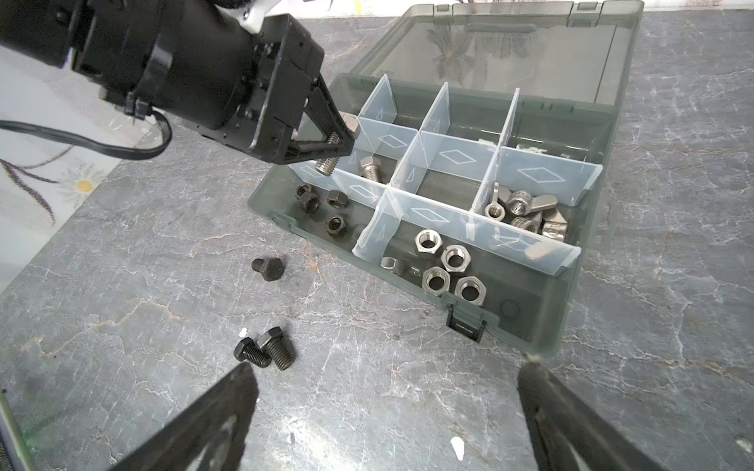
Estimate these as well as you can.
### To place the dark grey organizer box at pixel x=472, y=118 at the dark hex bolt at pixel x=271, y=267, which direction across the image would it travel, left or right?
left

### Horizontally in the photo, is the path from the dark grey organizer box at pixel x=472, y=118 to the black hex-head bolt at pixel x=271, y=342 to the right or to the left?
left

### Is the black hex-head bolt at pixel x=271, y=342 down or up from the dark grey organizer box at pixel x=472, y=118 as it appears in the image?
down

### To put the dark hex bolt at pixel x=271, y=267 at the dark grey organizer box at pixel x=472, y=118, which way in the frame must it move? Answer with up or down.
up

